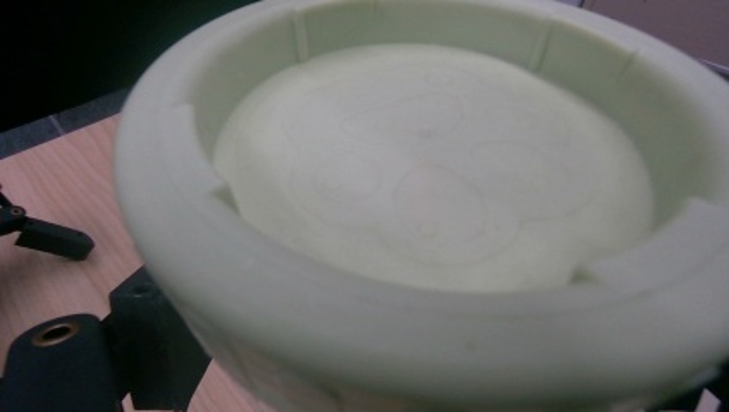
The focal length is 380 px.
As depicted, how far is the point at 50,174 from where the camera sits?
331mm

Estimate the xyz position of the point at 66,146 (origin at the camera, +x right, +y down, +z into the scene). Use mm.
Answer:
(-285, -56, 355)

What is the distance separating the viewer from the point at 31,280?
260 millimetres

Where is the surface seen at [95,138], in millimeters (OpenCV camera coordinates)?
(-263, -66, 363)

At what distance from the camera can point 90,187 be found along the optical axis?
1.049ft

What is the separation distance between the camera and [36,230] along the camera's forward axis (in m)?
0.244

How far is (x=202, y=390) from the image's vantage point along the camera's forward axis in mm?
214

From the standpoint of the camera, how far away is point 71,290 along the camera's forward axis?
0.837 feet

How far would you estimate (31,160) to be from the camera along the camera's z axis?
1.121 feet

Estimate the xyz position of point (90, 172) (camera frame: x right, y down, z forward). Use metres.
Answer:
(-0.245, -0.030, 0.332)

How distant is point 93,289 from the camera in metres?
0.257

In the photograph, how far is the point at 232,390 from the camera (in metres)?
0.214
